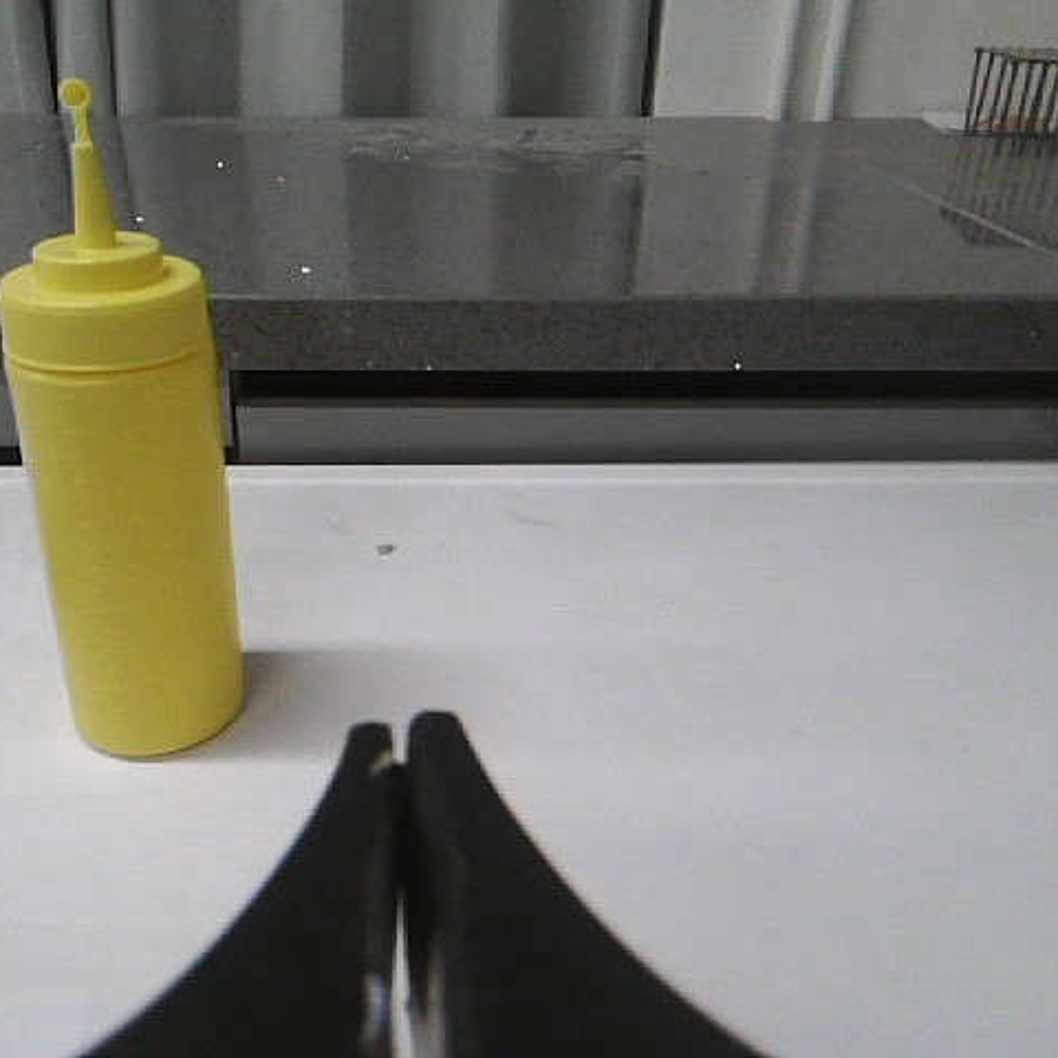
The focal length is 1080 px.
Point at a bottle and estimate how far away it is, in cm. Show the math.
Pixel: (109, 342)
Edge pixels: (19, 431), (217, 401)
Apparent size = sqrt((217 - 19)^2 + (431 - 401)^2) = 200 px
Actual size: about 6.0 cm
Depth = focal length * actual size / apparent size = 1080 * 6.0 / 200 = 32.4 cm
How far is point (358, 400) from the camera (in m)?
0.60
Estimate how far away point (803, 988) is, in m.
0.30
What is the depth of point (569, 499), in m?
0.56
